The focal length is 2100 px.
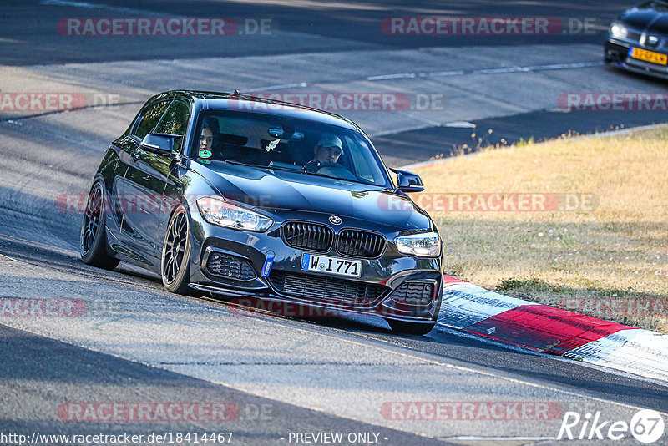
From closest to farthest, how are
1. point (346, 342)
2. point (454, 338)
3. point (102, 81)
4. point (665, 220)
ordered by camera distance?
point (346, 342)
point (454, 338)
point (665, 220)
point (102, 81)

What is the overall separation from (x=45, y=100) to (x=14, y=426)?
87.5 feet

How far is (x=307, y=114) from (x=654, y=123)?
25451mm

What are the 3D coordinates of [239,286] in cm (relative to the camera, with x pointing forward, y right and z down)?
(1542, -70, 46)

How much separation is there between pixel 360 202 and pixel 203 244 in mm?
1637

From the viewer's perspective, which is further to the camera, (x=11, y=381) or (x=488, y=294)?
(x=488, y=294)

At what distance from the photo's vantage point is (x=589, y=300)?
2058 cm

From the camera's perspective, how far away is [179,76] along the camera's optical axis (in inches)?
1645

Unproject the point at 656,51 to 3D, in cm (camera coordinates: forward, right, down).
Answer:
(4828, 742, -394)

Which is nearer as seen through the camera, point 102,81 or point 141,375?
point 141,375

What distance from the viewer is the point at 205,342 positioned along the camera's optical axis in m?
13.1

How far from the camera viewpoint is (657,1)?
170ft

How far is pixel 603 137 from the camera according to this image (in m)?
39.4

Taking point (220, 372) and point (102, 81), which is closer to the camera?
point (220, 372)

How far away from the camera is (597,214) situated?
2825cm

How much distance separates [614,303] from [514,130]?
20.7 meters

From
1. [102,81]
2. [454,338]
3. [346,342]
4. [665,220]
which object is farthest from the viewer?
[102,81]

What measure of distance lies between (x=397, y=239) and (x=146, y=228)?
8.49ft

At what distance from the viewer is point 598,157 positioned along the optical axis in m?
35.6

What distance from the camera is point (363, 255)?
1571cm

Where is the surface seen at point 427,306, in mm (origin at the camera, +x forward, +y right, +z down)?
(16516, 739, 653)

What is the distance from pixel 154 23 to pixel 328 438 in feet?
136

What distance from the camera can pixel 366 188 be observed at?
1759cm
